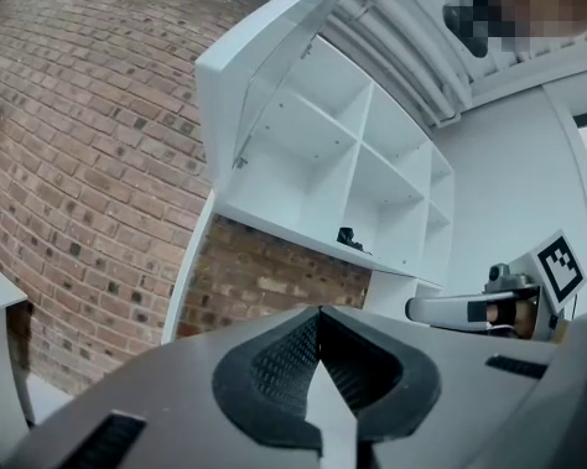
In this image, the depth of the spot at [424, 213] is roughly 63 centimetres.
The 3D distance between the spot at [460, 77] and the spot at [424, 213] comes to 144 centimetres.
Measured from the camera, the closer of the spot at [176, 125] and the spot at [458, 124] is the spot at [176, 125].
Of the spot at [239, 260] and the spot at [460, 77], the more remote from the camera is the spot at [460, 77].
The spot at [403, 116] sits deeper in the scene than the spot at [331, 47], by 17 centimetres.
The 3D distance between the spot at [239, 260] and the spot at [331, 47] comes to 82 centimetres.
